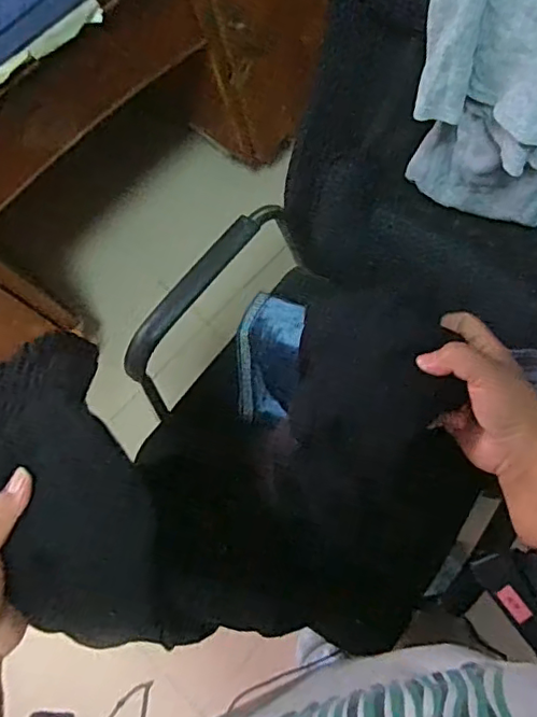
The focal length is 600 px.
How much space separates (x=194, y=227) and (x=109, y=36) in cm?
71.8

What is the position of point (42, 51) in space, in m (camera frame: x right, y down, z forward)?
(-0.300, -0.422, 0.844)

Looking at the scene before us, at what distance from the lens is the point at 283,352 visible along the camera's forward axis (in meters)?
0.99

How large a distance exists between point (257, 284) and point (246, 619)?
821mm

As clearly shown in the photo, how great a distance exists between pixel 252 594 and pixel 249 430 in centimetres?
24.7

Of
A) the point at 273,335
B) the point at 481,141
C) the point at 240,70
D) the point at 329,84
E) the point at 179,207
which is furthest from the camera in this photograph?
the point at 179,207

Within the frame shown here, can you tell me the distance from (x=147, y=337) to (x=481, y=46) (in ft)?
1.83

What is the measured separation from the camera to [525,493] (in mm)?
407

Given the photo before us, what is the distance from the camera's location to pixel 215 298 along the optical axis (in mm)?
1517

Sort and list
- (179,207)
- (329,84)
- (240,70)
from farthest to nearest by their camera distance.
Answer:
(179,207) → (240,70) → (329,84)

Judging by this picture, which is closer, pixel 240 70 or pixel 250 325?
pixel 250 325

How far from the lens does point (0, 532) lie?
432 mm

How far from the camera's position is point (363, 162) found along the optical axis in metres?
0.76

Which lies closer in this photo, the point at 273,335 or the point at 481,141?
the point at 481,141

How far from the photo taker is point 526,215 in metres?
0.65

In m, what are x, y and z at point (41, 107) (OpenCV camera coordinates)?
(-0.324, -0.373, 0.916)

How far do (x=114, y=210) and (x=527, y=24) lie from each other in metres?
1.30

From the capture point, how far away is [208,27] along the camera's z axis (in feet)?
3.40

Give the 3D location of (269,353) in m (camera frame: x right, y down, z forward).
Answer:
(0.008, -0.013, 0.998)

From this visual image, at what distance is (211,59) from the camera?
112.6 centimetres

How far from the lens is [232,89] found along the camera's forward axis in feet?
3.92

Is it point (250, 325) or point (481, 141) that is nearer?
point (481, 141)

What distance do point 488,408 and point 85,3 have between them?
791 millimetres
